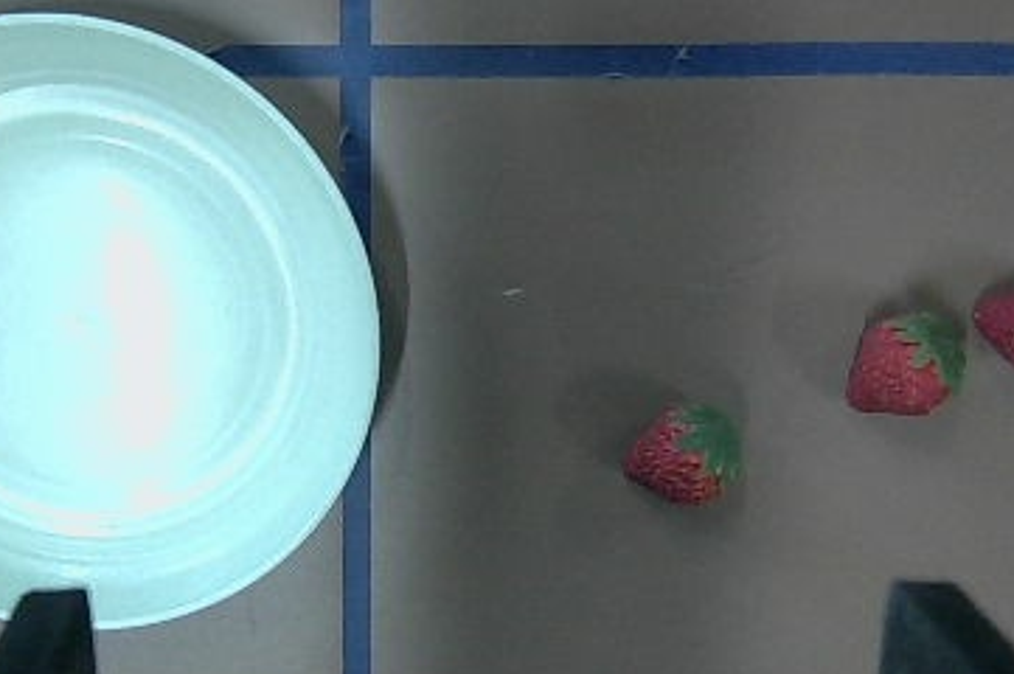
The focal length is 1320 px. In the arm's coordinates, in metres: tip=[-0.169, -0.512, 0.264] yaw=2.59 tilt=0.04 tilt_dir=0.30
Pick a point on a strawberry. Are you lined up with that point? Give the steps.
Strawberry: at (689, 453)
Going straight down, the gripper lands at: (465, 230)
Error right in the image: about 0.068 m
Error up in the image: about -0.066 m
Image right, in the arm's axes = (cos(yaw), sin(yaw)) = (cos(2.59), sin(2.59)) = (-0.852, 0.524)
Image up, in the arm's axes = (-sin(yaw), cos(yaw)) = (-0.524, -0.852)
Move = error right * image right + error up * image up = 0.068 * (-0.852, 0.524) + (-0.066) * (-0.524, -0.852) = (-0.023, 0.092) m
Target = tip + move = (-0.169, -0.512) + (-0.023, 0.092) = (-0.192, -0.420) m
Distance to move = sqrt((-0.023)^2 + 0.092^2) = 0.095 m
Lined up (within 0.02 m)? 0.095 >= 0.02, so no
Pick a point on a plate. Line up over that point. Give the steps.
Plate: at (66, 327)
Going straight down, the gripper lands at: (465, 230)
Error right in the image: about -0.129 m
Error up in the image: about -0.029 m
Image right, in the arm's axes = (cos(yaw), sin(yaw)) = (cos(2.59), sin(2.59)) = (-0.852, 0.524)
Image up, in the arm's axes = (-sin(yaw), cos(yaw)) = (-0.524, -0.852)
Move = error right * image right + error up * image up = -0.129 * (-0.852, 0.524) + (-0.029) * (-0.524, -0.852) = (0.125, -0.043) m
Target = tip + move = (-0.169, -0.512) + (0.125, -0.043) = (-0.044, -0.555) m
Distance to move = sqrt(0.125^2 + (-0.043)^2) = 0.132 m
Lined up already (within 0.02 m)? 0.132 >= 0.02, so no
